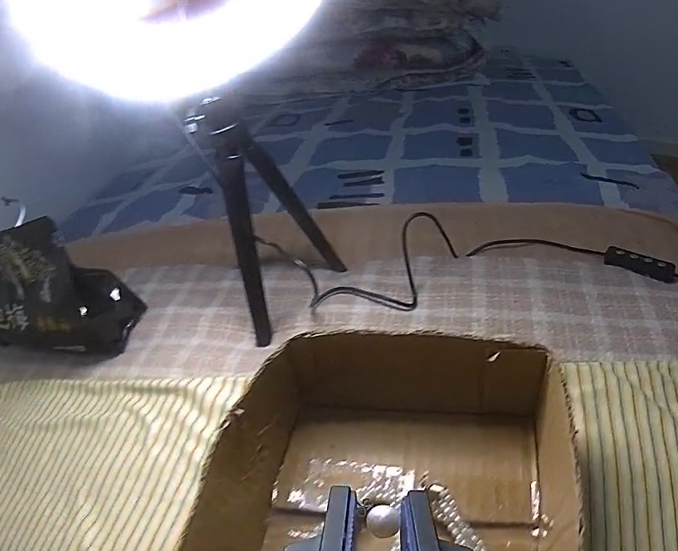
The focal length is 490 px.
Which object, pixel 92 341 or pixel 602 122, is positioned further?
pixel 602 122

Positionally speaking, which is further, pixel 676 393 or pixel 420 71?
pixel 420 71

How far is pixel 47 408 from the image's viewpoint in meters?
0.378

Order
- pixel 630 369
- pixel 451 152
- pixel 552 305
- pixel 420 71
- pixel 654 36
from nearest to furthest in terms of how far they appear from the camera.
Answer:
pixel 630 369, pixel 552 305, pixel 451 152, pixel 420 71, pixel 654 36

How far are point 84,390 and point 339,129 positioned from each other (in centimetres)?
63.7

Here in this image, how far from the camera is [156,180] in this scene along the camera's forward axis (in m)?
0.849

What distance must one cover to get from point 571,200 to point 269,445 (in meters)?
0.453

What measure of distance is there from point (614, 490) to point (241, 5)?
1.252ft

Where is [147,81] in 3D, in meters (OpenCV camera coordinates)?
(-0.142, -0.150, 0.330)

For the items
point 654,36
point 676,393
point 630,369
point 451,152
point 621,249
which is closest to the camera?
point 676,393

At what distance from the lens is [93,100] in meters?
0.892

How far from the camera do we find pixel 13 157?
70.2cm

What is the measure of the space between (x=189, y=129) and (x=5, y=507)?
0.336 metres

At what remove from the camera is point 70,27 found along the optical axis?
0.306 meters

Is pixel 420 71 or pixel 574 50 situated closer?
pixel 420 71

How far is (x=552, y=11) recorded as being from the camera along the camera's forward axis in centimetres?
125.8

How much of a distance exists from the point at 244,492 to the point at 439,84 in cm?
99.8

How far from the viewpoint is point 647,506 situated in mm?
215

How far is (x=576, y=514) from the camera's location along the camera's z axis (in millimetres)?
174

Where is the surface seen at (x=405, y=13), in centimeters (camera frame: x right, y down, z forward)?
(12.8, -56.1, 93.0)

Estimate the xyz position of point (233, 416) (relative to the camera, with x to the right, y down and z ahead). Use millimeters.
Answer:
(-58, 74, 254)

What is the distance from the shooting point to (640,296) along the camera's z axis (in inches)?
14.39

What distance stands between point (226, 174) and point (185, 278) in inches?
6.72
